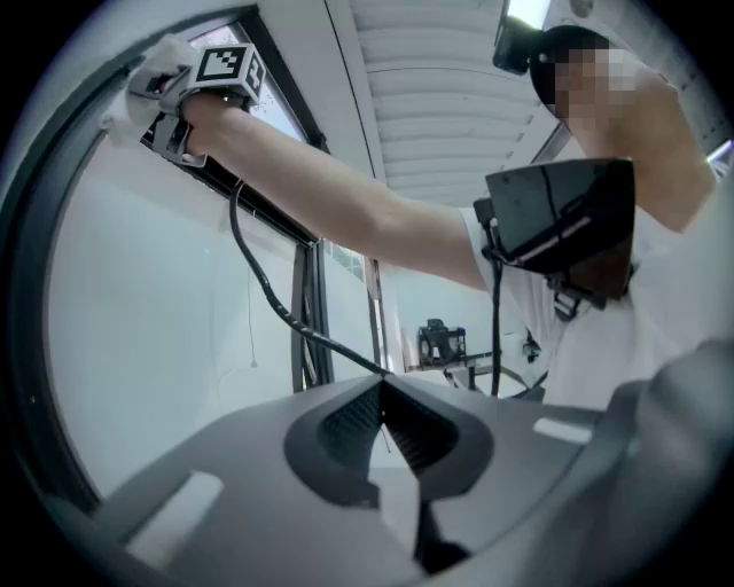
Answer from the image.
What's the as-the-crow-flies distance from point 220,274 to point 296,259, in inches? 12.9
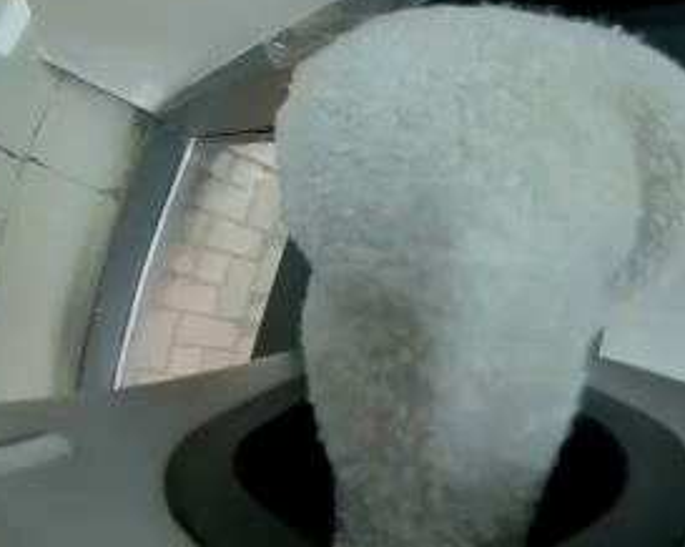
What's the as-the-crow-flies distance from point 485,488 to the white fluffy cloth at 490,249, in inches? 1.8
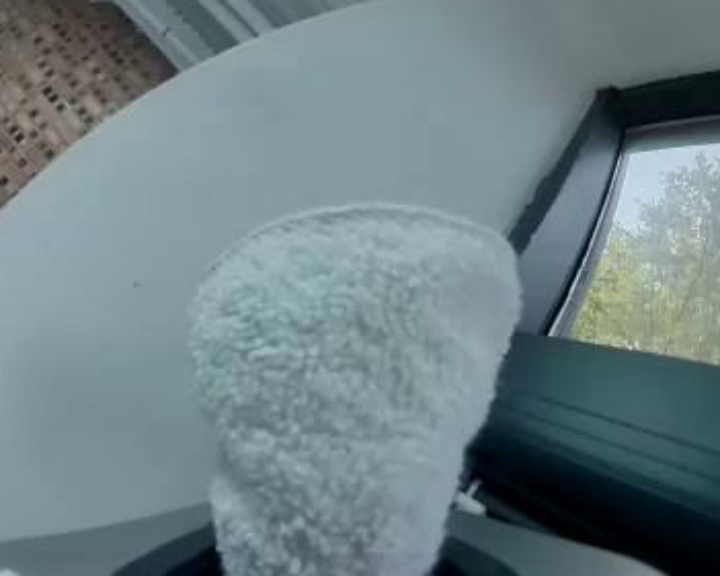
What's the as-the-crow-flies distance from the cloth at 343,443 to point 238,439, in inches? 0.9
